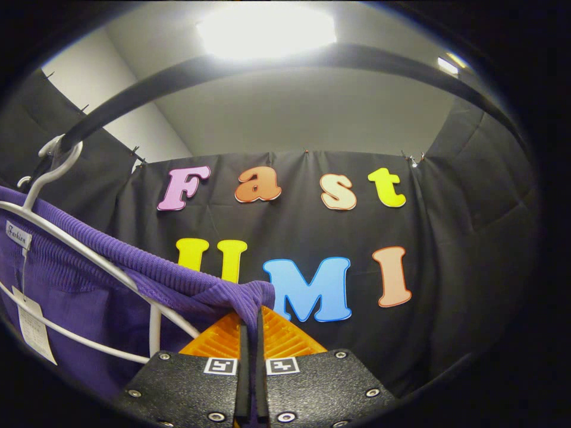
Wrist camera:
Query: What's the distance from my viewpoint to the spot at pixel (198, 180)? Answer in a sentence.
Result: From the lens, the spot at pixel (198, 180) is about 0.92 m away.
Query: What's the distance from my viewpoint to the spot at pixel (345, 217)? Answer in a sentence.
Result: From the lens, the spot at pixel (345, 217) is about 0.81 m away.
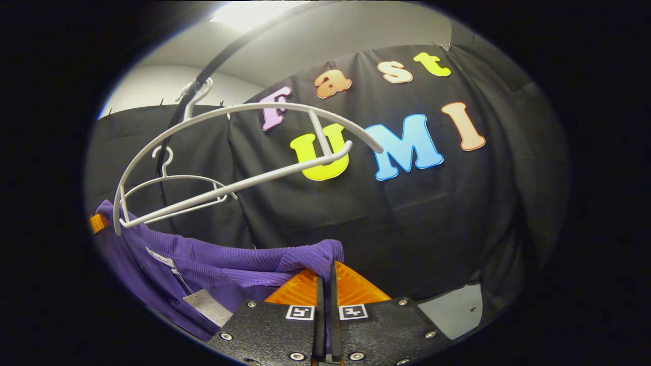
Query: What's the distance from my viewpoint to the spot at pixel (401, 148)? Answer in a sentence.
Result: From the lens, the spot at pixel (401, 148) is about 0.67 m away.
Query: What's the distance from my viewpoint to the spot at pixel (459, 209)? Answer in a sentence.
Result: From the lens, the spot at pixel (459, 209) is about 0.58 m away.
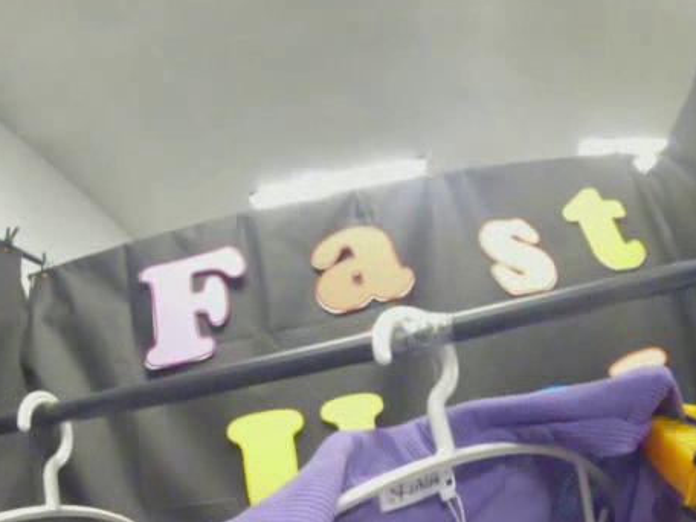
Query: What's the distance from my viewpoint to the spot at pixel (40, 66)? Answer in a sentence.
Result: From the lens, the spot at pixel (40, 66) is about 1.76 m away.
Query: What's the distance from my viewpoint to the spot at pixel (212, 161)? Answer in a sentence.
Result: From the lens, the spot at pixel (212, 161) is about 2.68 m away.
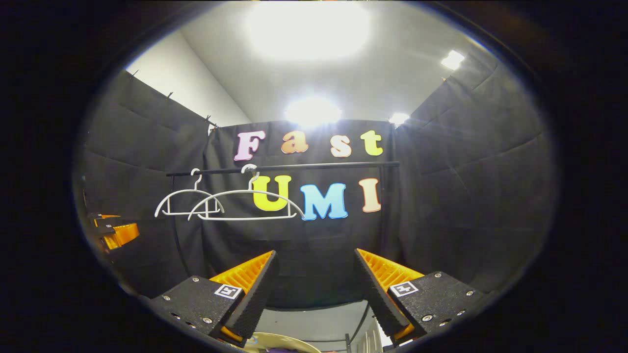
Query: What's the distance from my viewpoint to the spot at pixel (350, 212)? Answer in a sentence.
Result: From the lens, the spot at pixel (350, 212) is about 1.13 m away.
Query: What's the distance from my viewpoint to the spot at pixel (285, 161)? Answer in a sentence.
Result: From the lens, the spot at pixel (285, 161) is about 1.23 m away.
